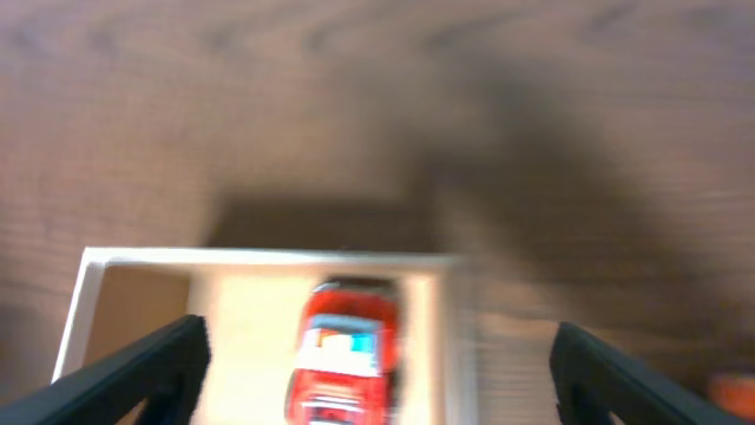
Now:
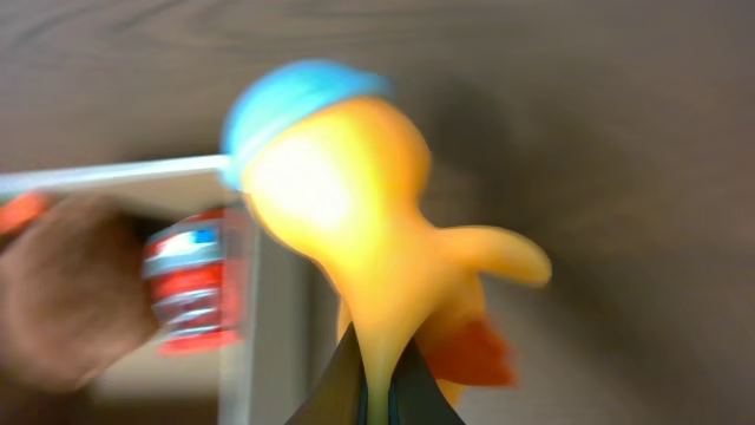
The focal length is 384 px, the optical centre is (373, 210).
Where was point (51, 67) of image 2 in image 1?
[121, 76]
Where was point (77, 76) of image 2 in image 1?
[152, 89]
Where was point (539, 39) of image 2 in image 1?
[689, 104]
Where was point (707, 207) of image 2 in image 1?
out of view
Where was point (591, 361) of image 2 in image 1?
out of view
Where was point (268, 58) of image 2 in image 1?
[381, 92]
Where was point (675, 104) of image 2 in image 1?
out of view
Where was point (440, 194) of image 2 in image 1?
[583, 273]
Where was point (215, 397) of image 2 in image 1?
out of view
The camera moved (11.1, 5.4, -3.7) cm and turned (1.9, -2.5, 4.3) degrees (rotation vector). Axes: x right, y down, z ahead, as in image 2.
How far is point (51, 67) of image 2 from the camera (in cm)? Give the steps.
Match in image 1: (121, 76)
Lens distortion: small
With the camera's turn undone = (121, 76) rotated by (-1.9, 2.5, -4.3) degrees = (138, 111)
Shift in x = 138 - 51 = 87 px
Pixels from centre = 138 - 373 = -235 px
Depth = (focal length * move right - pixels from centre * move ahead) / shift = (384 * 11.1 - (-235) * (-3.7)) / 87 = (4262.4 - 869.5) / 87 = 3392.9 / 87 = 39.0 cm
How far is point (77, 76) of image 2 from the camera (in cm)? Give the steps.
Match in image 1: (152, 89)
Lens distortion: small
With the camera's turn undone = (152, 89) rotated by (-1.9, 2.5, -4.3) degrees = (168, 121)
Shift in x = 168 - 77 = 91 px
Pixels from centre = 168 - 373 = -205 px
Depth = (focal length * move right - pixels from centre * move ahead) / shift = (384 * 11.1 - (-205) * (-3.7)) / 91 = (4262.4 - 758.5) / 91 = 3503.9 / 91 = 38.5 cm
